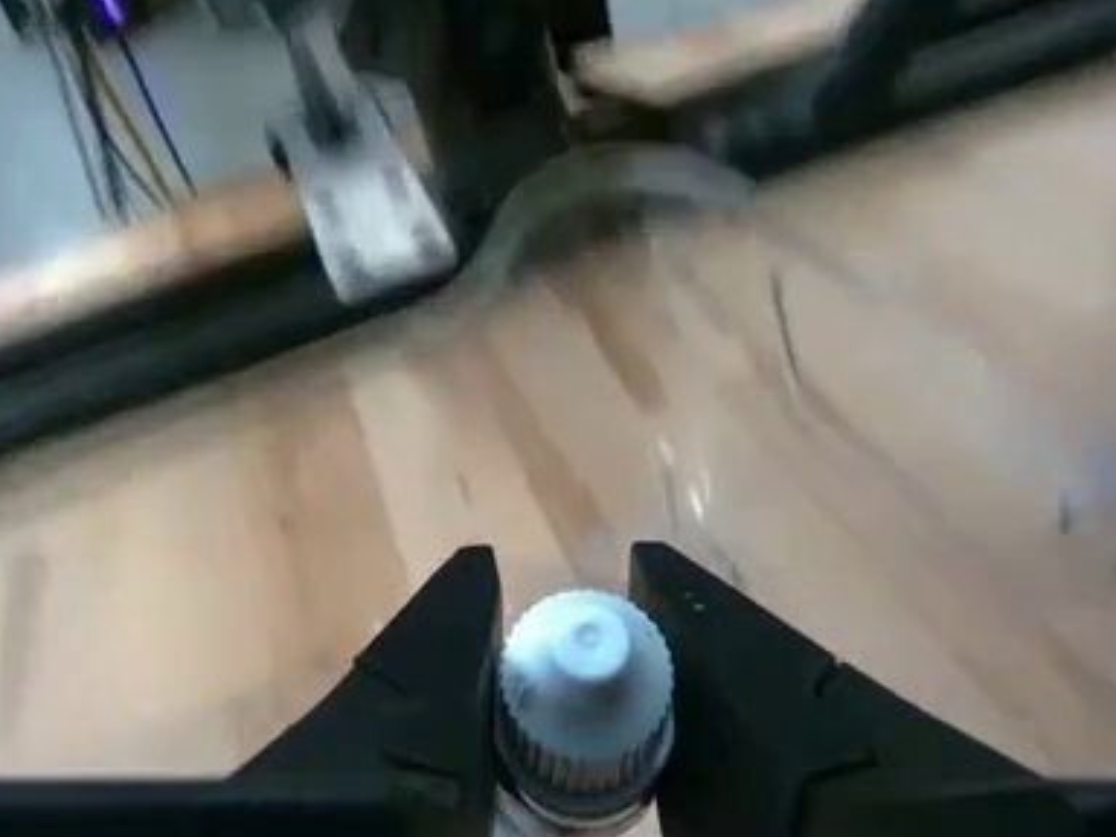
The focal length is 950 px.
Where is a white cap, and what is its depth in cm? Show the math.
Pixel: (582, 710)
Edges: (587, 591), (587, 818)
Apparent size = 818 − 591 = 227 px
Actual size ≈ 1.8 cm
Depth = focal length × actual size ÷ apparent size = 950 × 1.8 ÷ 227 = 7.5 cm
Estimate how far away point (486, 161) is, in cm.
35.1
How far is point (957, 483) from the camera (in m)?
0.260
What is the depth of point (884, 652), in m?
0.229
